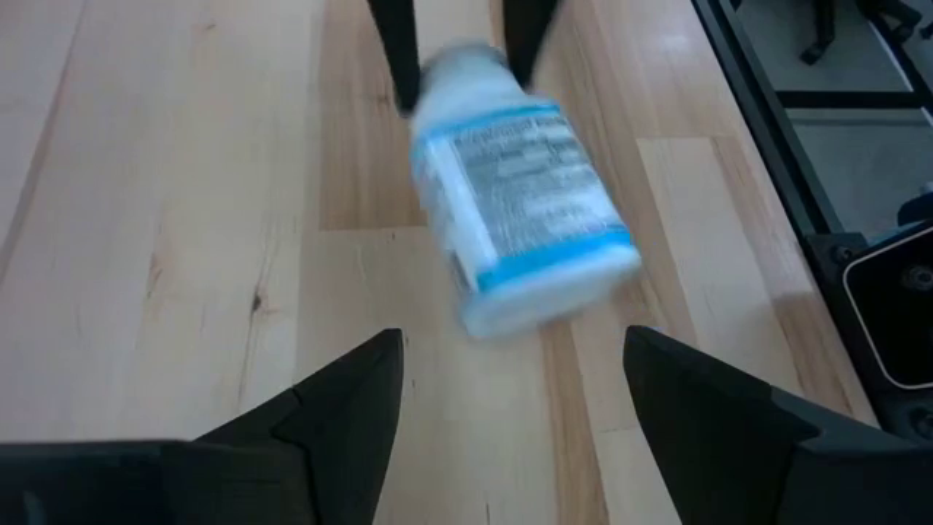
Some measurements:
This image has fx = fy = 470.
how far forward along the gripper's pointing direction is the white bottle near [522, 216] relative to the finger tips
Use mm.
27 mm
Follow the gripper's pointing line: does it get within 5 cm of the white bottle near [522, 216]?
yes
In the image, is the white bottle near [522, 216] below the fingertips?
no
